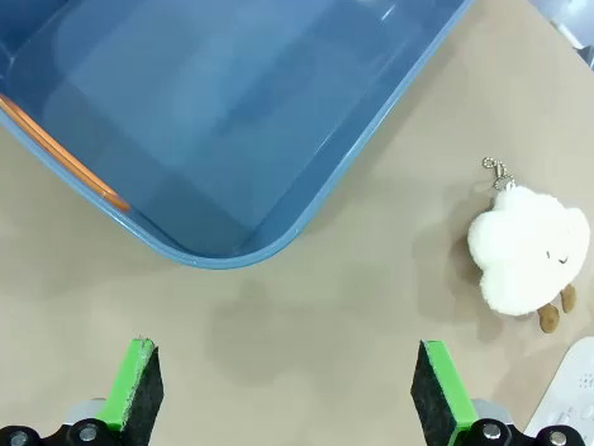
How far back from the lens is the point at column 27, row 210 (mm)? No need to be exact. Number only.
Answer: 230
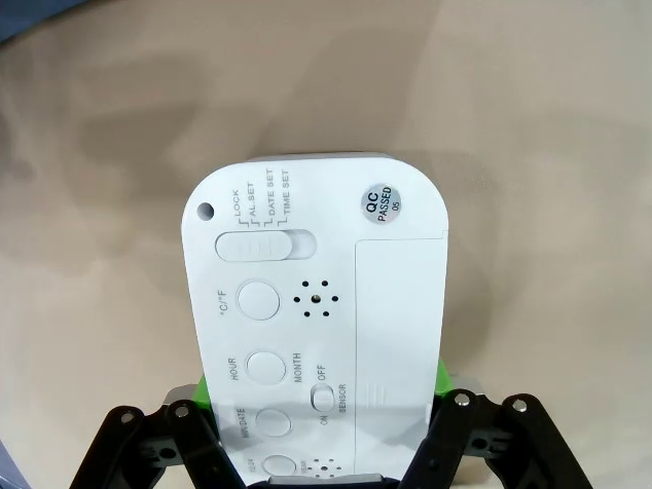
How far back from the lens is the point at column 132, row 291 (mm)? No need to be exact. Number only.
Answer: 152
